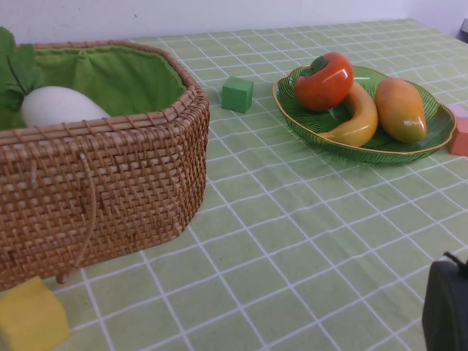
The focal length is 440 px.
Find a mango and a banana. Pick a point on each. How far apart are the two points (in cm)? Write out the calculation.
Mango: at (398, 96), depth ≈ 57.5 cm
Banana: at (354, 132), depth ≈ 55.0 cm
Offset across the image ≈ 7.7 cm
Depth offset = 57.5 - 55.0 = 2.5 cm
Straight-line distance = sqrt(offset across the image^2 + depth offset^2) = sqrt(7.7^2 + 2.5^2) = 8.1 cm
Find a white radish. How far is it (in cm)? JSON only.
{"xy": [55, 105], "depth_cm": 35.8}
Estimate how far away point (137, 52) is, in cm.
42.6
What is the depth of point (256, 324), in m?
0.35
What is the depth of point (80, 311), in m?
0.33
